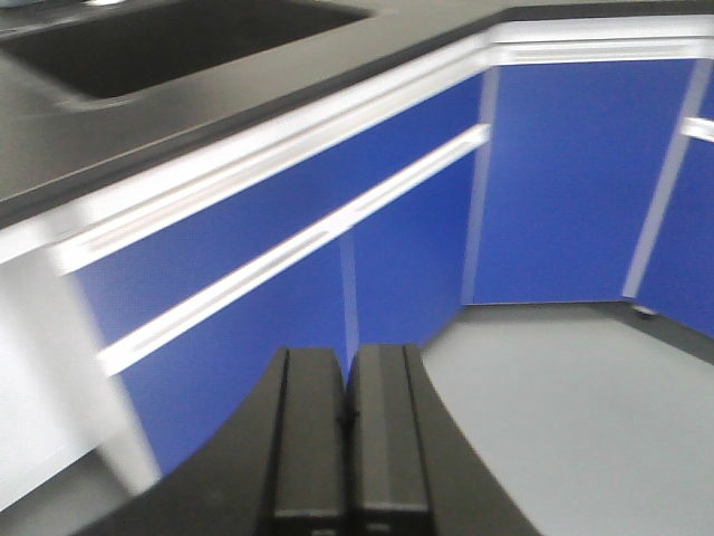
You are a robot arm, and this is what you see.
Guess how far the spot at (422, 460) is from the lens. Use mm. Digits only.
82
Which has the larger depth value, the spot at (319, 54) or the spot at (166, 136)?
spot at (319, 54)
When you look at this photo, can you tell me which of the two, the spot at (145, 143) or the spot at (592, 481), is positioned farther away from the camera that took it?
spot at (592, 481)
